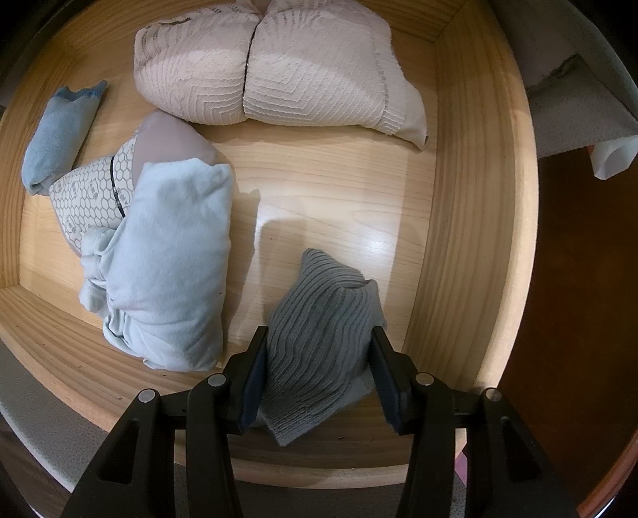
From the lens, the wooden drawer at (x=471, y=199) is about 0.110 metres away.
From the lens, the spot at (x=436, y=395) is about 0.065 metres away.
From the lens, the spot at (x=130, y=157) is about 0.105 metres away.
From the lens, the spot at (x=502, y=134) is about 0.075 metres away.
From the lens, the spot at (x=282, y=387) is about 0.100 metres away.
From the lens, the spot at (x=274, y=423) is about 0.097 metres away.
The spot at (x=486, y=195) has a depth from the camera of 0.095 metres.
